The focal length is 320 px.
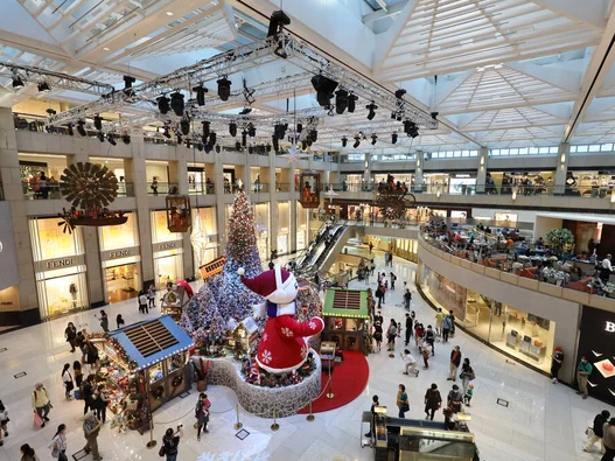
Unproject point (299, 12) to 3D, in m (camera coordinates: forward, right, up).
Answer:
(6.40, -0.15, 4.34)

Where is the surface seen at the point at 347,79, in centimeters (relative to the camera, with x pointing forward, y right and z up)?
(891, 112, 420)

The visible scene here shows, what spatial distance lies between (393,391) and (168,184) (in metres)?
15.9

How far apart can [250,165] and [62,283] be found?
1329 cm

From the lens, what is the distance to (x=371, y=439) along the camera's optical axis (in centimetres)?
681

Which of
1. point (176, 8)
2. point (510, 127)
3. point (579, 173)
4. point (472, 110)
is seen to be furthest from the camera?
point (579, 173)

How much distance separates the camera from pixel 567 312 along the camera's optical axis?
900 centimetres

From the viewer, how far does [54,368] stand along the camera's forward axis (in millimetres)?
10433

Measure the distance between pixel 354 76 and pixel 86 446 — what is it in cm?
1099

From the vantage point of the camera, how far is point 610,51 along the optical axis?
23.3 feet

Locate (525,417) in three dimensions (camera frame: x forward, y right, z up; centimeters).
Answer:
(766, 537, -458)

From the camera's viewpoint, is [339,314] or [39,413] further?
[339,314]

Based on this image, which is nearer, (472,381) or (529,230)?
(472,381)

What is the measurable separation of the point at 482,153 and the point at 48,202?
30.7 meters

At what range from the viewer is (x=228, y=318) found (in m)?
10.1

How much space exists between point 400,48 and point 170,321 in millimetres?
9655

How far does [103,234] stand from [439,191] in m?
23.5

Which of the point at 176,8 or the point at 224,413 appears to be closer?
the point at 176,8

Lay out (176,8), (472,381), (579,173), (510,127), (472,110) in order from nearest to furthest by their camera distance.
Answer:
(176,8)
(472,381)
(472,110)
(510,127)
(579,173)

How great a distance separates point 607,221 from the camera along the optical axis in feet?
37.8

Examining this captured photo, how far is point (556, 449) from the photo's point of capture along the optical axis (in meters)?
6.65

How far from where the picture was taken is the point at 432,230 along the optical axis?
58.0 ft

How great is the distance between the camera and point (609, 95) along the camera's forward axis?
10.2 meters
